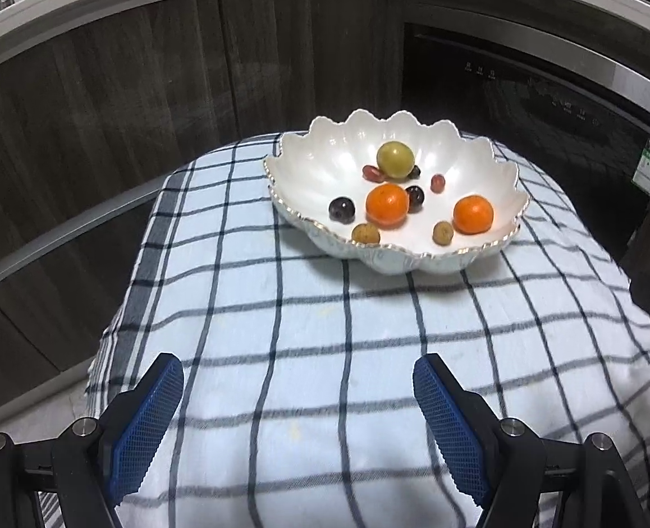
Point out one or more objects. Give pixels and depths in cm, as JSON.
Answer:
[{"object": "bowl", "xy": [318, 164], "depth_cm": 41.8}]

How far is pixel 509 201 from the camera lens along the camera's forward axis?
0.333m

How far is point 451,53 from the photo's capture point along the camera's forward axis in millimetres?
568

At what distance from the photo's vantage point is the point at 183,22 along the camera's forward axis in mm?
411

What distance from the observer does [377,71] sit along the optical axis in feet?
2.317

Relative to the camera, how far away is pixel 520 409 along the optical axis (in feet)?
0.724

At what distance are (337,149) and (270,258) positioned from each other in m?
0.186

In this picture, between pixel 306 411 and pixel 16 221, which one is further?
pixel 16 221

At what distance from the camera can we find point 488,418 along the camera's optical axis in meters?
0.077

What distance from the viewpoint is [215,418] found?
22.0 centimetres

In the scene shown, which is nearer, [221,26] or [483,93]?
[221,26]

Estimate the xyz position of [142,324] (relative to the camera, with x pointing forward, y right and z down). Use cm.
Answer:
(27.6, -16.3, 5.4)

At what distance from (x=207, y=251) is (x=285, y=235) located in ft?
0.272

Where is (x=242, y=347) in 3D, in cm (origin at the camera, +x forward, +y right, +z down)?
(26.7, -6.6, 6.7)

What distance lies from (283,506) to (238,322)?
0.157 m

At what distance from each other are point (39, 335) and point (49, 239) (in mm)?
239

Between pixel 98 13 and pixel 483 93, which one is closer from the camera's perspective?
pixel 98 13

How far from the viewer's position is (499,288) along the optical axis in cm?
31.1
